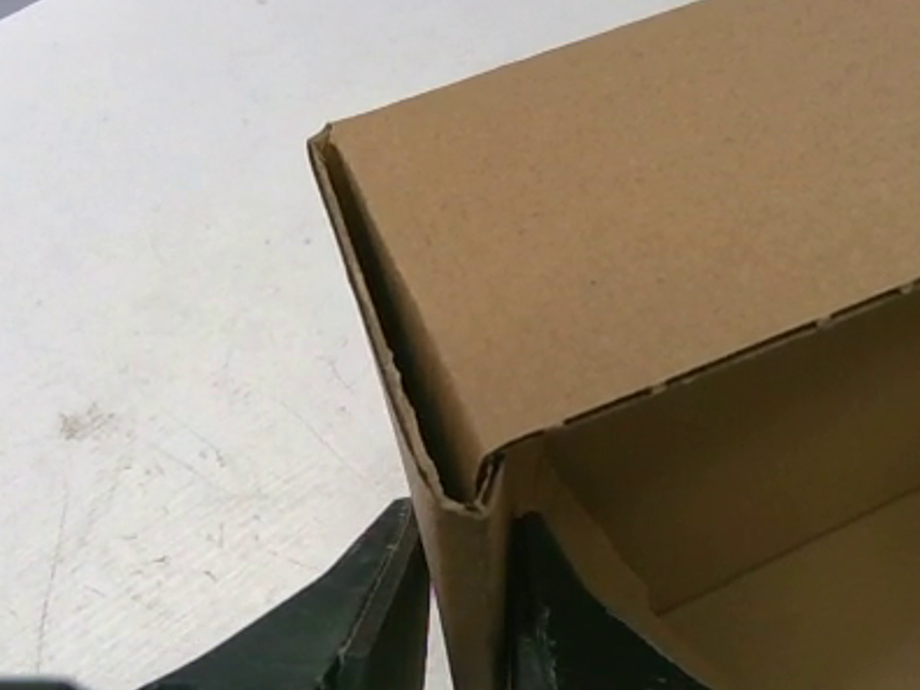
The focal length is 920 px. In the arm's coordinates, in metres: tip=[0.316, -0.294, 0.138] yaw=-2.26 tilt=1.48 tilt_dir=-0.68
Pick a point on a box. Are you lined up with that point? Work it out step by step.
Box: pixel (821, 284)
Going straight down, the gripper lands at: (468, 529)
Gap right in the picture: about 0.048 m
Gap up in the picture: about 0.005 m
Picture right, in the arm's axes = (cos(yaw), sin(yaw)) = (cos(-2.26), sin(-2.26)) = (-0.636, -0.772)
Picture up, in the arm's axes = (-sin(yaw), cos(yaw)) = (0.772, -0.636)
Move = gap right * picture right + gap up * picture up = 0.048 * (-0.636, -0.772) + 0.005 * (0.772, -0.636) = (-0.027, -0.040) m
New position = tip + move = (0.316, -0.294) + (-0.027, -0.040) = (0.289, -0.334) m
Length of the move = sqrt((-0.027)^2 + (-0.040)^2) = 0.048 m
Lined up (within 0.02 m)? 0.048 >= 0.02, so no
